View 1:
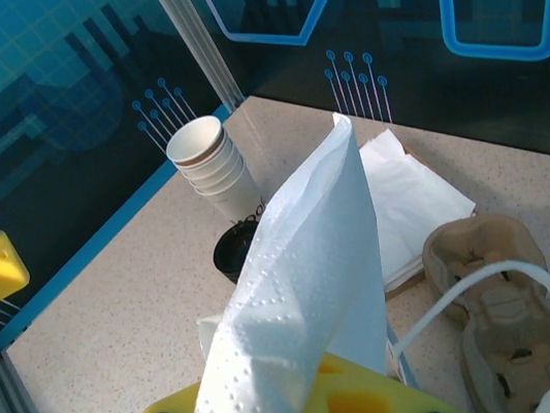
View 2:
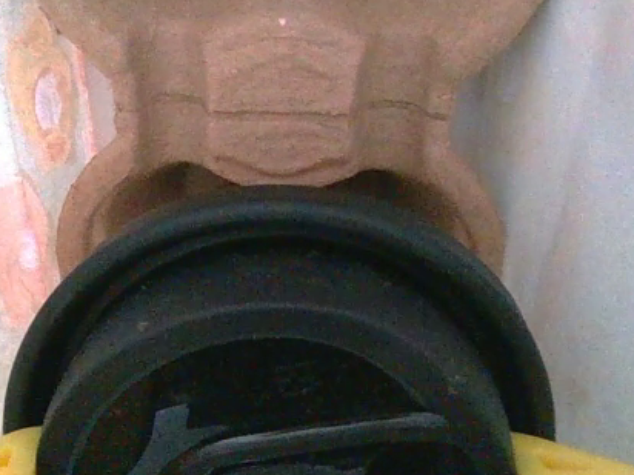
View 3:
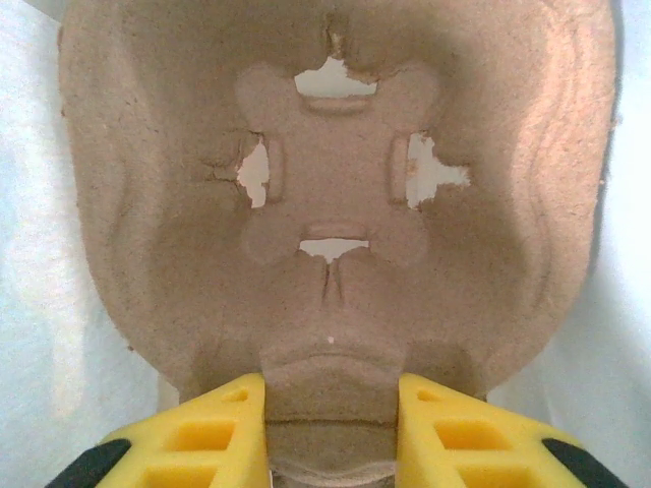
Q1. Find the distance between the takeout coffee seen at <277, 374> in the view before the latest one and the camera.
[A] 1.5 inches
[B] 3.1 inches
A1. [B] 3.1 inches

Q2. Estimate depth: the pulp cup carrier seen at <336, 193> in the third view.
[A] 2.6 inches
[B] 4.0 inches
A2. [B] 4.0 inches

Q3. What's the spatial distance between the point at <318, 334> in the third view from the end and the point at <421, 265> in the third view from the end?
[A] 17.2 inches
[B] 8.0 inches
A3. [A] 17.2 inches

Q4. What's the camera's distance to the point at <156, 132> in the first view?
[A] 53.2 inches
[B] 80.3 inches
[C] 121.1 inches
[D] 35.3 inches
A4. [D] 35.3 inches

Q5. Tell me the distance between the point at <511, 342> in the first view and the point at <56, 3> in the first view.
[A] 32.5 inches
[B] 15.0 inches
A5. [A] 32.5 inches

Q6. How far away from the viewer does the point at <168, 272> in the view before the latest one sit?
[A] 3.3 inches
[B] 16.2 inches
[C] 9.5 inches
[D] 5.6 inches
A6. [A] 3.3 inches

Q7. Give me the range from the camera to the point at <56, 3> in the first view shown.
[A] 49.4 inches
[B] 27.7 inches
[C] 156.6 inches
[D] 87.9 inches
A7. [B] 27.7 inches

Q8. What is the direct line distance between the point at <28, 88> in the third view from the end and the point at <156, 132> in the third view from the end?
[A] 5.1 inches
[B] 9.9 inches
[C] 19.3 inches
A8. [B] 9.9 inches

